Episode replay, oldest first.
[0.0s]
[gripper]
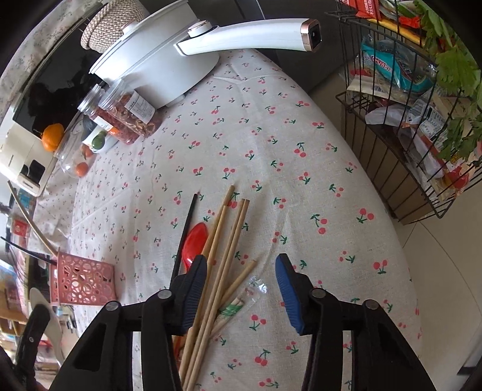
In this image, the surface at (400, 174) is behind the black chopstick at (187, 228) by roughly 4.1 centimeters.
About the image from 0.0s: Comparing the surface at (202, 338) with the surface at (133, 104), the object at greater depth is the surface at (133, 104).
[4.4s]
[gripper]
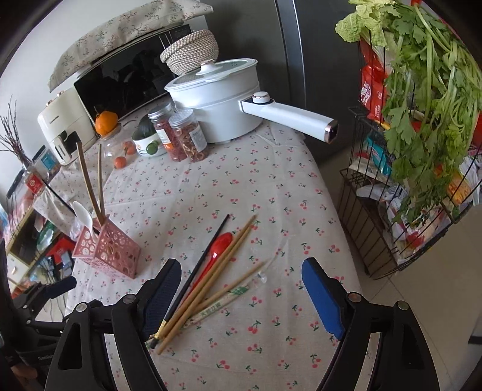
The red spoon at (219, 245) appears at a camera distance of 27.6 centimeters.
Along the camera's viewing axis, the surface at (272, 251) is 25.8 centimeters out.
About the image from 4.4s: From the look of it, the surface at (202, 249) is 28.4 centimeters from the camera.
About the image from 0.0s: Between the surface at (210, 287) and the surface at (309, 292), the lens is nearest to the surface at (309, 292).
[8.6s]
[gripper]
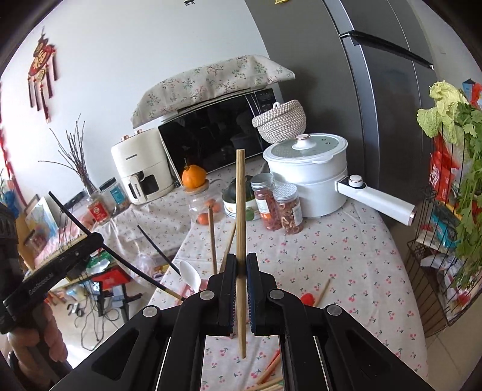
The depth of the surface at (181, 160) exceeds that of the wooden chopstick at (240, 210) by 49.4 centimeters.
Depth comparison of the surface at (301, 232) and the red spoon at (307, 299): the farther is the surface at (301, 232).
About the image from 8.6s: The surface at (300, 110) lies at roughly 47.3 centimeters from the camera.
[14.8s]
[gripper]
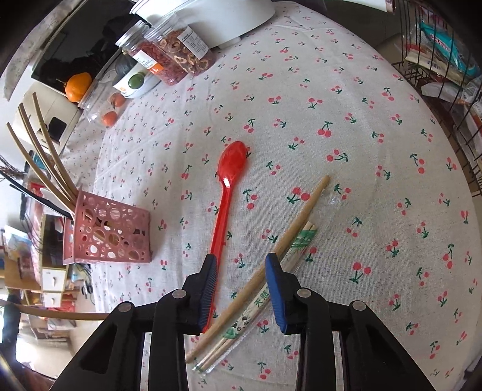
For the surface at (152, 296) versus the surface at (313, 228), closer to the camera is the surface at (313, 228).
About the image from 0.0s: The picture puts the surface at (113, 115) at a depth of 22.3 centimeters.
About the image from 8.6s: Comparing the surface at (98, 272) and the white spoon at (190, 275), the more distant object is the surface at (98, 272).
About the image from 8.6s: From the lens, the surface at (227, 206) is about 55.1 centimeters away.
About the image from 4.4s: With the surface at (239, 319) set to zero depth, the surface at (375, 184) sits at 12.2 centimeters.
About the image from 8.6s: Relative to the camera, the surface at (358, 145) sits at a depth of 53.4 centimeters.
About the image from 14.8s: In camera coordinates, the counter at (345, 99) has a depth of 13.2 centimeters.
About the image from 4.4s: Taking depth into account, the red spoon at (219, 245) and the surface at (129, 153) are 48.8 centimeters apart.
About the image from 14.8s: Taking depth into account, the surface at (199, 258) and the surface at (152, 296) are 9.1 centimeters apart.
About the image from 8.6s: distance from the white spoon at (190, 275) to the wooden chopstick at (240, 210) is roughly 20.5 centimeters
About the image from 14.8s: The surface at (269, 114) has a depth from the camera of 16.6 centimeters.
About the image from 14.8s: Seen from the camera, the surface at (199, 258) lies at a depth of 16.7 centimeters.
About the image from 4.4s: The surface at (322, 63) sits 39.1 centimeters from the camera.
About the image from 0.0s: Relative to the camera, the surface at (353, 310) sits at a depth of 6.6 centimeters.
